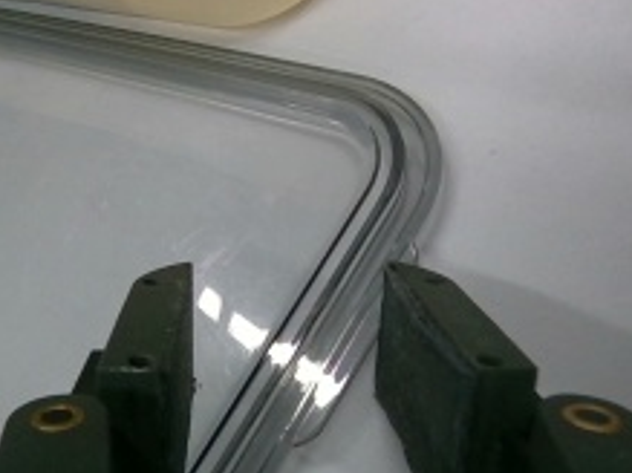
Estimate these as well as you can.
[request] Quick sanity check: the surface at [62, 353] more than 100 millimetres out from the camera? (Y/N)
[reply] Y
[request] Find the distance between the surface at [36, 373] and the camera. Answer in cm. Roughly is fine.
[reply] 13 centimetres
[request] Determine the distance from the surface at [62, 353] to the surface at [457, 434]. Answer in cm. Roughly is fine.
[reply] 9 centimetres
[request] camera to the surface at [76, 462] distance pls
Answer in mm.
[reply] 57 millimetres
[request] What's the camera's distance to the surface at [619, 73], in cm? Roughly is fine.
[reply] 13 centimetres
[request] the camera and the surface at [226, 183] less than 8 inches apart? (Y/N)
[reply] Y
